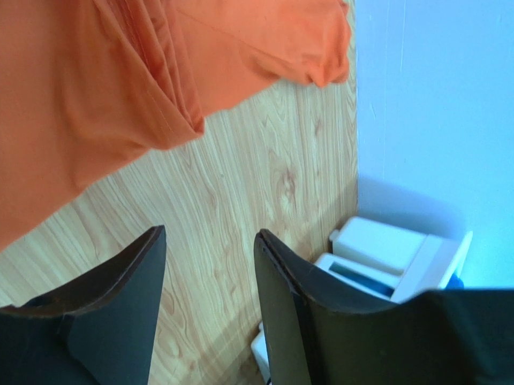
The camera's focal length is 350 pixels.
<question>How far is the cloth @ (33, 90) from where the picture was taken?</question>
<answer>Approx. 6.4 inches</answer>
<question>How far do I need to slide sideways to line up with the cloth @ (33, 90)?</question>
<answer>Left: 3.3 inches</answer>
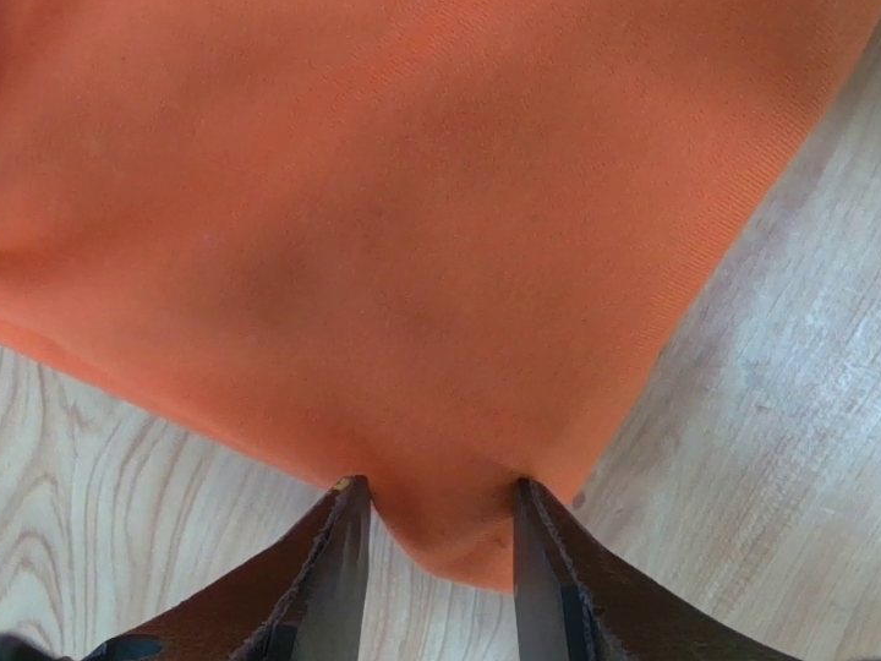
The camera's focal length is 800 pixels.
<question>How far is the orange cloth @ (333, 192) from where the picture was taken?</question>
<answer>Approx. 5.7 inches</answer>
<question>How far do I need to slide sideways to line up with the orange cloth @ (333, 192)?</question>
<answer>Left: 0.8 inches</answer>
